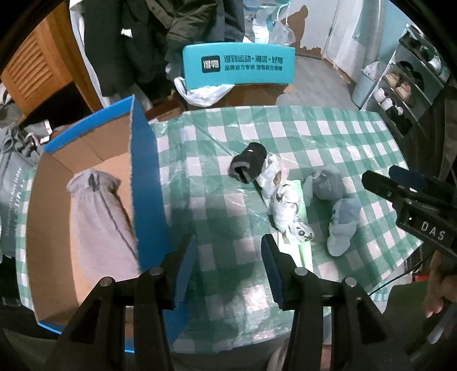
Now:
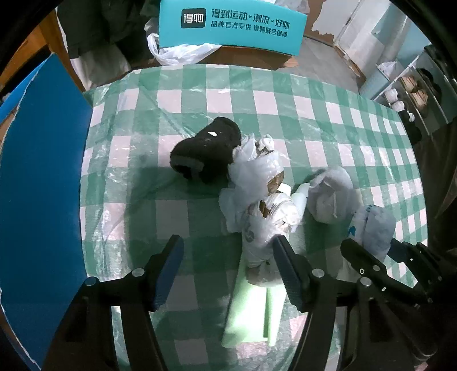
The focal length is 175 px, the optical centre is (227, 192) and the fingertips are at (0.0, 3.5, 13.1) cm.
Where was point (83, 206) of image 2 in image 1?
[167, 203]
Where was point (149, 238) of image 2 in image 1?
[223, 217]
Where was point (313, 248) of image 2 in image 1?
[323, 216]
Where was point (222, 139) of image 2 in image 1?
[256, 153]
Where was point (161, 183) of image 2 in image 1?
[224, 184]
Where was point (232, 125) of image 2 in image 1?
[260, 146]
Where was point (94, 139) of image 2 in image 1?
[167, 160]
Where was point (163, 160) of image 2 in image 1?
[223, 170]
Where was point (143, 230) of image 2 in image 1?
[218, 212]
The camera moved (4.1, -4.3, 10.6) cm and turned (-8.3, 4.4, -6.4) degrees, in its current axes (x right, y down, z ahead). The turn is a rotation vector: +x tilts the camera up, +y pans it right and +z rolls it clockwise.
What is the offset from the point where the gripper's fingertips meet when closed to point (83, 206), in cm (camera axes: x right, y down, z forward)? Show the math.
Match in image 1: (167, 203)
Lens distortion: too large to triangulate
Depth by eye ≈ 13.4 cm
Right of the camera ≈ -14.7 cm
Down from the camera ≈ 1.4 cm
Offset = (right, down, depth) − fingertips = (-14.7, 1.4, 13.4) − (0.0, 3.5, 13.1) = (-14.7, -2.1, 0.3) cm
If I closed now, would that point be between the fingertips? no
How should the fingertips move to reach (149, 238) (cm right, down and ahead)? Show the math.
Match in image 1: (223, 217)
Lens distortion: too large to triangulate
Depth by eye ≈ 13.8 cm
Right of the camera ≈ -6.7 cm
Down from the camera ≈ 4.0 cm
Offset = (right, down, depth) − fingertips = (-6.7, 4.0, 13.8) − (0.0, 3.5, 13.1) = (-6.7, 0.5, 0.7) cm
If I closed now, would that point be between the fingertips? no
